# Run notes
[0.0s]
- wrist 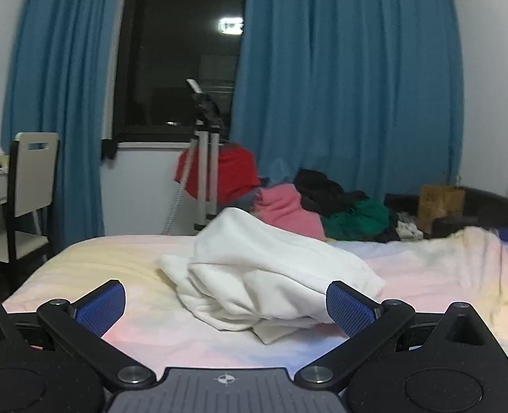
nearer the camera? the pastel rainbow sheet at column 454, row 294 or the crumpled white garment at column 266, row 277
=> Closer: the crumpled white garment
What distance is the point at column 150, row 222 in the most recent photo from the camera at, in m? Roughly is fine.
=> The point at column 150, row 222 in the most recent photo sits about 1.9 metres away.
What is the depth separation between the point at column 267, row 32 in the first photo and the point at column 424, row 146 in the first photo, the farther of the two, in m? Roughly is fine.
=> It's 0.3 metres deeper.
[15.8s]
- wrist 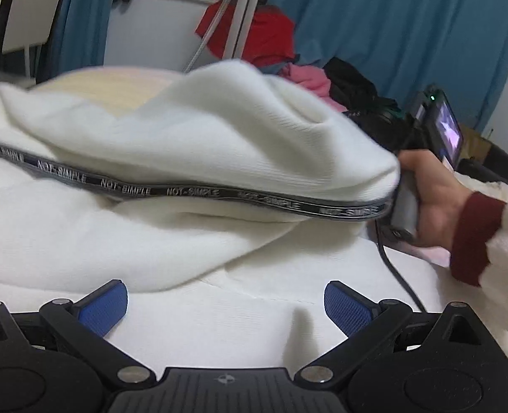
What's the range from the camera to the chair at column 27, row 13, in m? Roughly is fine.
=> Roughly 0.8 metres.
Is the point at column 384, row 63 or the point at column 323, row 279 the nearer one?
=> The point at column 323, row 279 is closer.
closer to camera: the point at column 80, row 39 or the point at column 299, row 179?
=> Going with the point at column 299, row 179.
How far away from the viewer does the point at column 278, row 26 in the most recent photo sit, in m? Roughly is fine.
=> It's roughly 1.2 metres from the lens.
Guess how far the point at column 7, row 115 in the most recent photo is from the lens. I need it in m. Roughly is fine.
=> About 0.2 metres.
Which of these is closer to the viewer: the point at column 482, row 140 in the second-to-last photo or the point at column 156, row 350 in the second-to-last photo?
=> The point at column 156, row 350 in the second-to-last photo is closer to the camera.
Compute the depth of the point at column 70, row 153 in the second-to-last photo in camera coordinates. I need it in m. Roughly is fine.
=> Somewhere near 1.7 metres.
